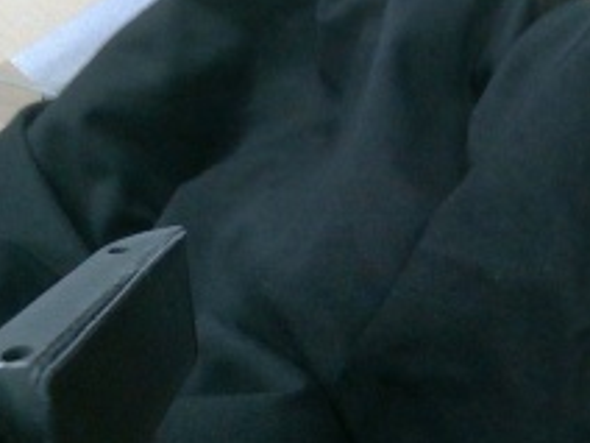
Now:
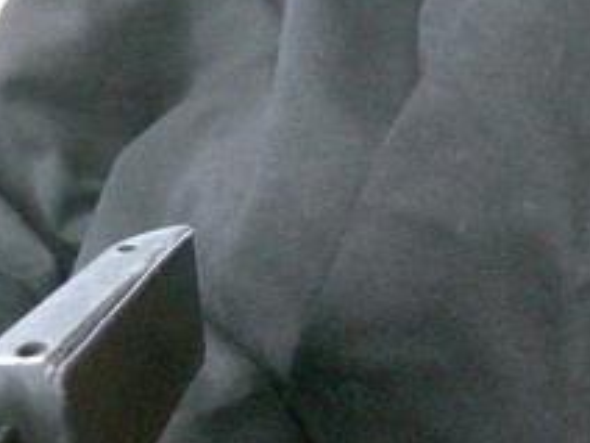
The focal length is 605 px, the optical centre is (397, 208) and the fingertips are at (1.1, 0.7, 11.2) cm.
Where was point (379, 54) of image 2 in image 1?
[432, 139]
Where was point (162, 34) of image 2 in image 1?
[230, 93]
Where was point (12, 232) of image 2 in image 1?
[66, 240]
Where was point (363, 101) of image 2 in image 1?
[418, 174]
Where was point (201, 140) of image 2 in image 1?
[256, 187]
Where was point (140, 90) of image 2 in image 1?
[204, 136]
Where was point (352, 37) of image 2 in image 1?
[414, 125]
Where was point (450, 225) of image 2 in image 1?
[488, 274]
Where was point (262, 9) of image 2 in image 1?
[320, 85]
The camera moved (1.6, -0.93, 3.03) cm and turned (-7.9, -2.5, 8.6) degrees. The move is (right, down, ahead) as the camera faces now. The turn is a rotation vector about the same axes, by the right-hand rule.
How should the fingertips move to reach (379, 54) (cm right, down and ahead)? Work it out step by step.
In image 1: (432, 139)
Lens distortion: small
Without the rotation = (432, 139) rotated by (7.9, 2.5, -8.6) degrees = (442, 46)
Disparity in x = 442 - 379 = 63 px
Pixels from centre = 442 - 397 = 45 px
Depth = (focal length * move right - pixels from centre * move ahead) / disparity = (605 * 1.6 - 45 * 3.03) / 63 = (968 - 136.35) / 63 = 831.65 / 63 = 13.2 cm
Right of the camera = (x - centre x) * depth / focal length = (379 - 397) * 13.2 / 605 = -0.4 cm
Down from the camera = (y - centre y) * depth / focal length = (54 - 208) * 13.2 / 605 = -3.4 cm
Offset = (right, down, depth) - fingertips = (-0.4, -3.4, 13.2) - (1.1, 0.7, 11.2) = (-1.5, -4.1, 2.0) cm
Between the fingers? no
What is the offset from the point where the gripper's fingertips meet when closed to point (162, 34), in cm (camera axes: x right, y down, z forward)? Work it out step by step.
In image 1: (230, 93)
Lens distortion: small
Without the rotation = (230, 93) rotated by (7.9, 2.5, -8.6) degrees = (231, 31)
Disparity in x = 231 - 162 = 69 px
Pixels from centre = 231 - 397 = -166 px
Depth = (focal length * move right - pixels from centre * move ahead) / disparity = (605 * 1.6 - (-166) * 3.03) / 69 = (968 - (-502.98)) / 69 = 1470.98 / 69 = 21.3 cm
Right of the camera = (x - centre x) * depth / focal length = (162 - 397) * 21.3 / 605 = -8.3 cm
Down from the camera = (y - centre y) * depth / focal length = (34 - 208) * 21.3 / 605 = -6.1 cm
Offset = (right, down, depth) - fingertips = (-8.3, -6.1, 21.3) - (1.1, 0.7, 11.2) = (-9.4, -6.8, 10.1) cm
Between the fingers? no
